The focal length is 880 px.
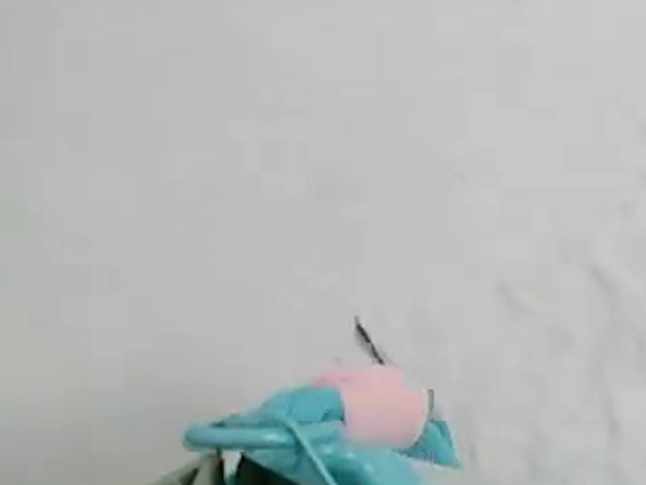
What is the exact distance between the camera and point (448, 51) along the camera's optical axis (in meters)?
0.312

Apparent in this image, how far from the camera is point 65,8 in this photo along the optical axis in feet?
1.130

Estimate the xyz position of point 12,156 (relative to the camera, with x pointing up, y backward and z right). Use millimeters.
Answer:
(33, -337, -120)

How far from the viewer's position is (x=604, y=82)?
0.300 meters

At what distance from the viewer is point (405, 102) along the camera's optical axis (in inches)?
12.27

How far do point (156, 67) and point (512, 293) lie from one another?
155mm

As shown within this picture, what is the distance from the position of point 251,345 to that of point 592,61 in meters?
0.149

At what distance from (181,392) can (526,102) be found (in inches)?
6.10

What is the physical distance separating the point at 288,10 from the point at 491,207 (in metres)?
0.104

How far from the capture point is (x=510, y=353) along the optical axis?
28.9 centimetres

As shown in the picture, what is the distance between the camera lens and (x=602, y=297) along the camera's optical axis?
287 mm

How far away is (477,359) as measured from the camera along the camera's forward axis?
29.1cm

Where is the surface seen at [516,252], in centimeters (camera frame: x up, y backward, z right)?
(-0.3, -29.5, 6.4)

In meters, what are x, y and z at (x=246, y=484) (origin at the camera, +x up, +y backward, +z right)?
(-0.034, -0.122, -0.011)

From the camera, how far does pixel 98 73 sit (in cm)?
33.7

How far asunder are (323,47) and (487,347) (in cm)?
12.2

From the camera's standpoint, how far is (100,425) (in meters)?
0.310

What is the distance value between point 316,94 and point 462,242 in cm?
7.5
